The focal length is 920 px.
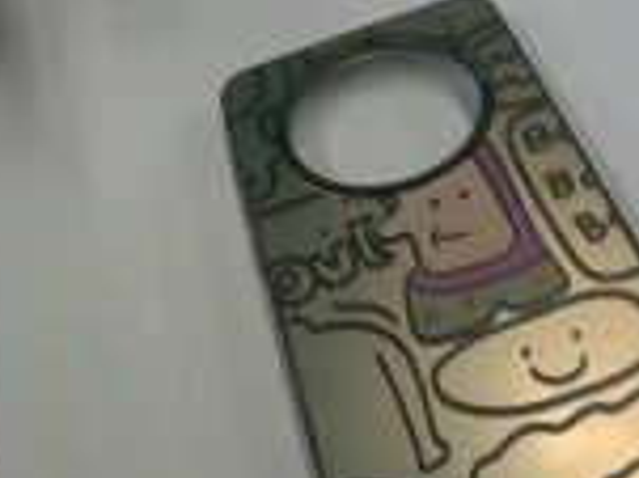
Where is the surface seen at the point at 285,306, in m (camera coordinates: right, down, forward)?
(-0.008, 0.015, 0.206)

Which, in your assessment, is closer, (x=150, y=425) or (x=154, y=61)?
(x=150, y=425)

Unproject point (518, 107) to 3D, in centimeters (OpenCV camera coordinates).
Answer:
(4.8, -3.1, 22.7)

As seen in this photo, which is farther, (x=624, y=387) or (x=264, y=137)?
(x=264, y=137)

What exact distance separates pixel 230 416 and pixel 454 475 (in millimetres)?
53

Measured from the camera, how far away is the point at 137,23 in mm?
301

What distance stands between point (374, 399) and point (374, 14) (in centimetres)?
13.3

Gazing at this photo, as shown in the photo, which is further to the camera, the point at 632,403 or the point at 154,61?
the point at 154,61

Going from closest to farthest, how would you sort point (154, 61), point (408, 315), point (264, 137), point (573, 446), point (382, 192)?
1. point (573, 446)
2. point (408, 315)
3. point (382, 192)
4. point (264, 137)
5. point (154, 61)

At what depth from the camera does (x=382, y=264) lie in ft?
0.680

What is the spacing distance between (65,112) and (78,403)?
10.6cm

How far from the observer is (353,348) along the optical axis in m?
0.196

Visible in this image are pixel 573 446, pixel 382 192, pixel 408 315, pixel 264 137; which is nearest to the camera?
pixel 573 446

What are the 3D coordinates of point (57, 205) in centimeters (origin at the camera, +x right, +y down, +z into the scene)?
(-7.4, -0.9, 25.8)

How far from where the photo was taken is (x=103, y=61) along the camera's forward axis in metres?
0.294

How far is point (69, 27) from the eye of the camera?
309 mm

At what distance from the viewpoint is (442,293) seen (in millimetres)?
199

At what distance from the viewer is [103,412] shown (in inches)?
8.27

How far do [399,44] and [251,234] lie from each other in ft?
0.231

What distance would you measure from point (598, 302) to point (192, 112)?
0.433 ft

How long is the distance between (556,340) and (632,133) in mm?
67

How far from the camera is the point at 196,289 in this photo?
0.227 meters

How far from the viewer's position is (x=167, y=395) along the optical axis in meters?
0.209
